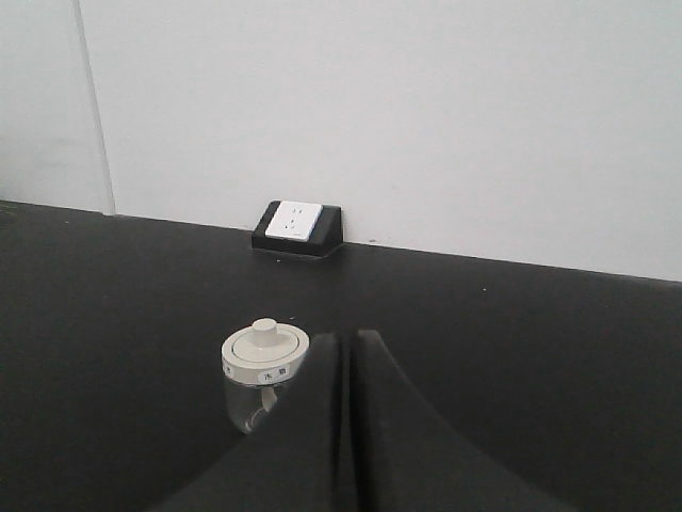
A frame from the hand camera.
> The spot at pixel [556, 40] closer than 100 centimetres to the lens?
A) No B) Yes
B
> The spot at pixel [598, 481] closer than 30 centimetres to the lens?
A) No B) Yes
A
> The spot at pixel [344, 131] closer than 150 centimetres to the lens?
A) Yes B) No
A
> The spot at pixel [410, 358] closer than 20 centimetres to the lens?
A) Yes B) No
B
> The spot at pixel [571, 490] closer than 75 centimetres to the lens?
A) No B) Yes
B
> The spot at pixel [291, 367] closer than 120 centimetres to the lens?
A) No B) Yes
B
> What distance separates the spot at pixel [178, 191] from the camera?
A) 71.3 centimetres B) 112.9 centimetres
B
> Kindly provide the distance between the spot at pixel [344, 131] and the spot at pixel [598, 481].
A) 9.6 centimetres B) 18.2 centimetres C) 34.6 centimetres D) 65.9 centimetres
D
